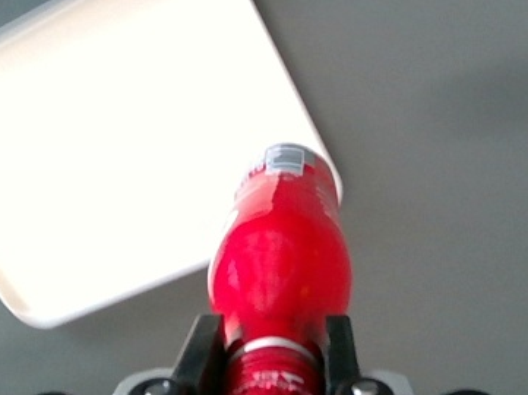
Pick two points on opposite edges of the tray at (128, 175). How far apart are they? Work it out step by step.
Actual span: about 27.7 cm
Edge pixels: (38, 7), (182, 274)
Span in pixels = sqrt((182 - 38)^2 + (274 - 7)^2) = 303 px
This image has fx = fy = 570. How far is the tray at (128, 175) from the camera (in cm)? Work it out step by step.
Depth = focal length * actual span / span in pixels = 570 * 27.7 / 303 = 52.1 cm
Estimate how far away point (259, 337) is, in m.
0.141
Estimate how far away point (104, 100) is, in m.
0.506
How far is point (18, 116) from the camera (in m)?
0.518
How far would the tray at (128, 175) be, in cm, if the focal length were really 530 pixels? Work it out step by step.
Depth = focal length * actual span / span in pixels = 530 * 27.7 / 303 = 48.5 cm
